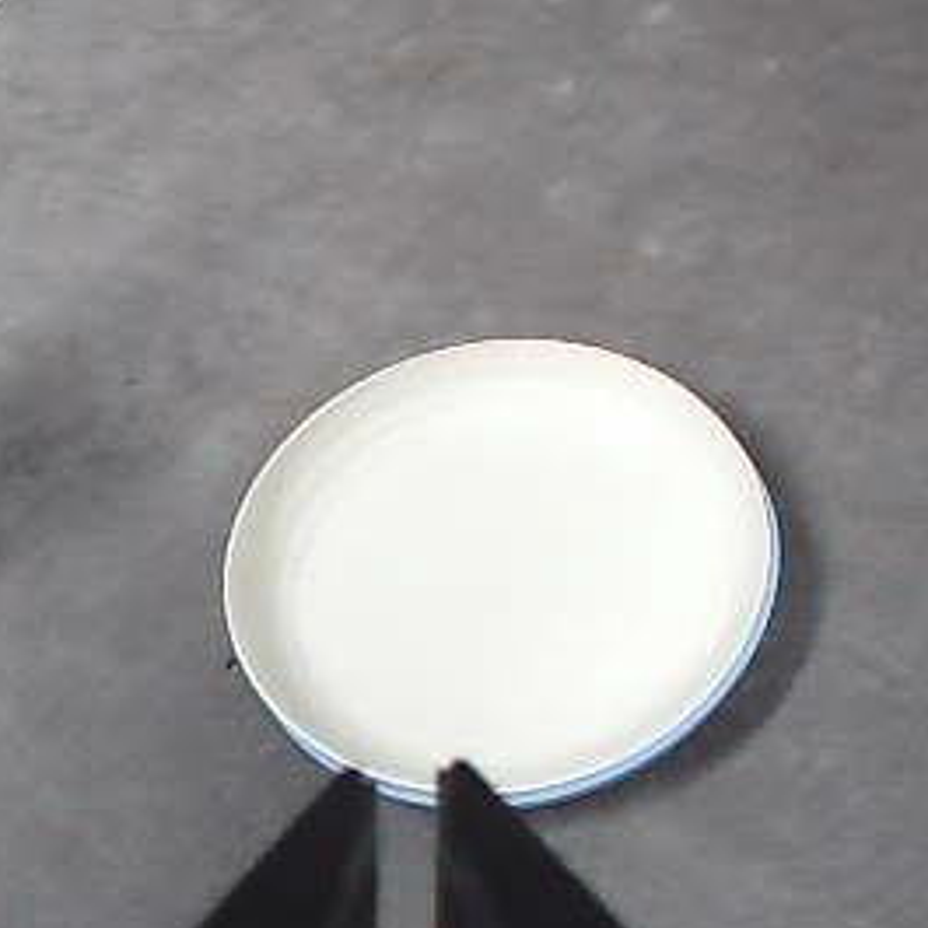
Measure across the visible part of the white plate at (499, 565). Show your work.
Actual size ≈ 20.5 cm
Edges: (225, 572), (775, 572)
Size in the image = 775 − 225 = 550 px
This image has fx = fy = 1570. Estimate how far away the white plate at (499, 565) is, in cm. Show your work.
Depth = focal length × actual size ÷ size in the image = 1570 × 20.5 ÷ 550 = 58.5 cm
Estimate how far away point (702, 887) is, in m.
0.50
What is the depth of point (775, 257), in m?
0.68
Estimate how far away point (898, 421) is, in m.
0.60
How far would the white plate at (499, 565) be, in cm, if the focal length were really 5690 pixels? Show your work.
Depth = focal length × actual size ÷ size in the image = 5690 × 20.5 ÷ 550 = 212.1 cm
